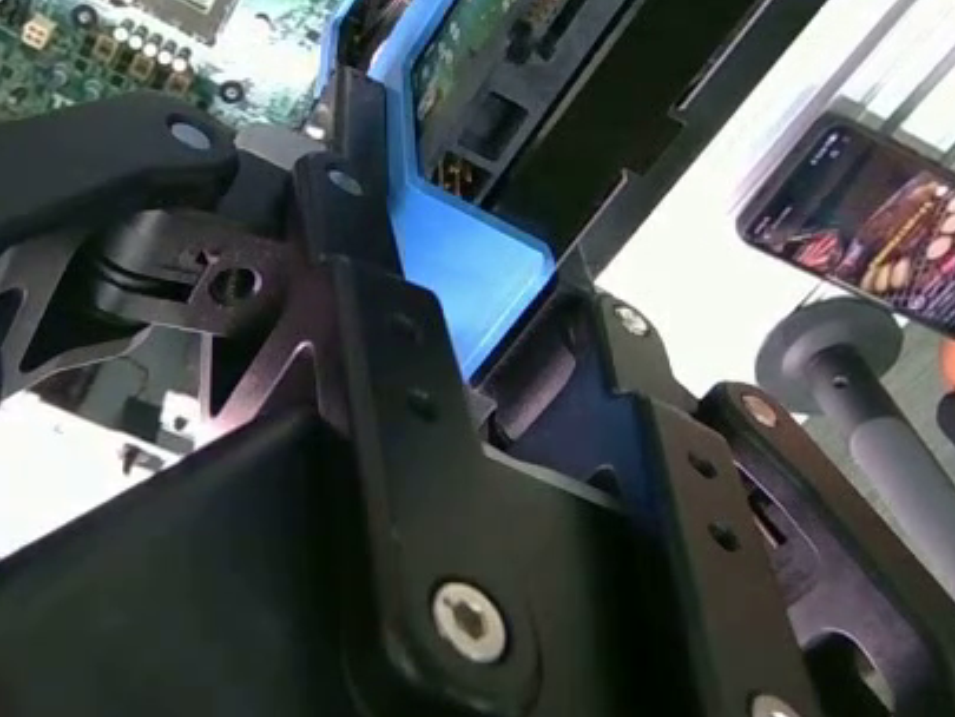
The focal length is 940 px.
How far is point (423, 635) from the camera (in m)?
0.060
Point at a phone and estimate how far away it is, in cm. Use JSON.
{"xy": [868, 215], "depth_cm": 47.6}
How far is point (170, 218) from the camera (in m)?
0.102
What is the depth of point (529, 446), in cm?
12.2
